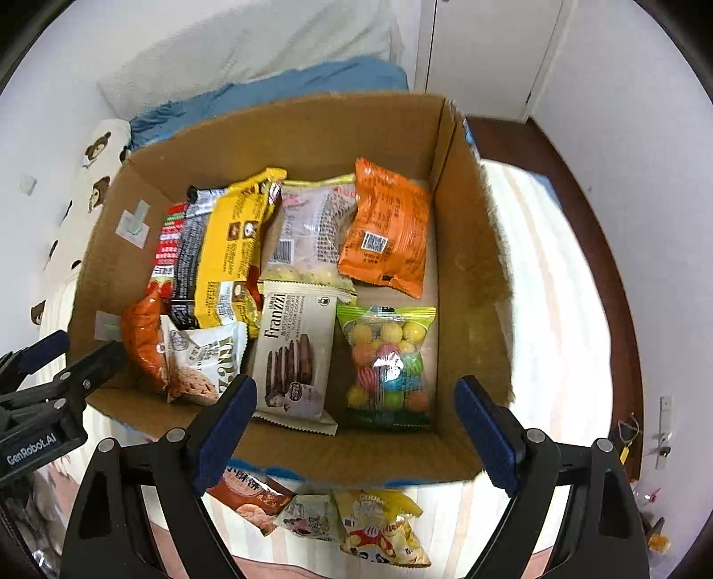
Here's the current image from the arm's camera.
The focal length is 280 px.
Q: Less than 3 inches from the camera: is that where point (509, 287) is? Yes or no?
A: no
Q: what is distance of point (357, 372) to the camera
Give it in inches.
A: about 7.7 inches
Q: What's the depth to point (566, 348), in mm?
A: about 194 millimetres
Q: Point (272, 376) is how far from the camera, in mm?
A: about 199 millimetres
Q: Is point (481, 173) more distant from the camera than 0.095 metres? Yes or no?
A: yes
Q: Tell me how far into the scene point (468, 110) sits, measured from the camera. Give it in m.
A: about 1.394 metres
